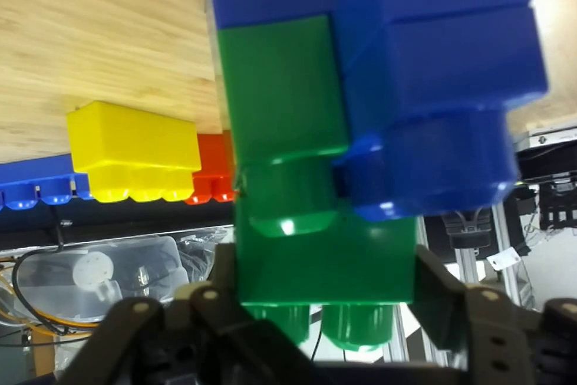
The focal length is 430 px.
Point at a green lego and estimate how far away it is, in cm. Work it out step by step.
Location: (276, 55)
Opposite edges: (233, 135), (345, 120)
Span in pixels = √((345 − 233)² + (135 − 120)²) = 113 px
True span ≈ 3.2 cm
Depth = focal length × true span ÷ span in pixels = 430 × 3.2 ÷ 113 = 12.2 cm
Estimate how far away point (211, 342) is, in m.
0.109
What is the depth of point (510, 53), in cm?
10.2
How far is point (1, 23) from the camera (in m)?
0.168
